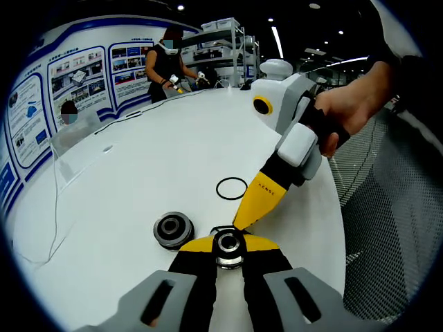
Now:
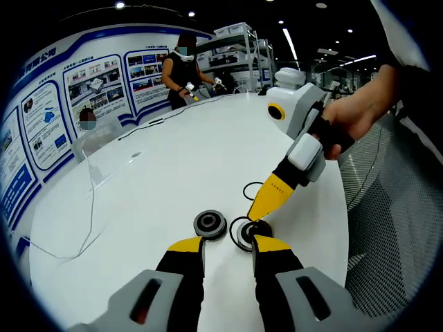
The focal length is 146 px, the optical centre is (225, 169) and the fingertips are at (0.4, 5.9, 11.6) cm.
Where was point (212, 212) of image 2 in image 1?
[175, 215]
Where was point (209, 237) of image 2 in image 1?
[173, 247]
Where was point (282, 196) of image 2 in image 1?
[273, 199]
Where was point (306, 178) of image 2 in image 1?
[301, 176]
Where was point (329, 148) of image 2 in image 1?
[325, 140]
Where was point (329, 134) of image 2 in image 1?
[322, 126]
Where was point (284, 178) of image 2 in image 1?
[274, 177]
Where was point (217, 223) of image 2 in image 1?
[180, 229]
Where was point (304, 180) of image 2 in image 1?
[299, 178]
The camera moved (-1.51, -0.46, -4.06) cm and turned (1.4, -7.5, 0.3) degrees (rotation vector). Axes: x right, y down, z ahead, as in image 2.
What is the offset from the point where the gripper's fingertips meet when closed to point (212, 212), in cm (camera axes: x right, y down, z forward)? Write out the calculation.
Match in image 1: (175, 215)
Lens distortion: too large to triangulate
Estimated depth ≈ 19.2 cm
Right of the camera ≈ -1.9 cm
Down from the camera ≈ 5.8 cm
From the fingertips = (right, down, depth) − fingertips = (-1.9, 5.8, 19.2) − (0.4, 5.9, 11.6) = (-2.3, -0.1, 7.6) cm
Between the fingers? no
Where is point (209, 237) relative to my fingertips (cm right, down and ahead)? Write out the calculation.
Match in image 1: (173, 247)
Lens distortion: too large to triangulate
Estimated depth ≈ 16.6 cm
Right of the camera ≈ -2.0 cm
Down from the camera ≈ 8.4 cm
From the fingertips = (right, down, depth) − fingertips = (-2.0, 8.4, 16.6) − (0.4, 5.9, 11.6) = (-2.4, 2.5, 5.0) cm
Between the fingers? no
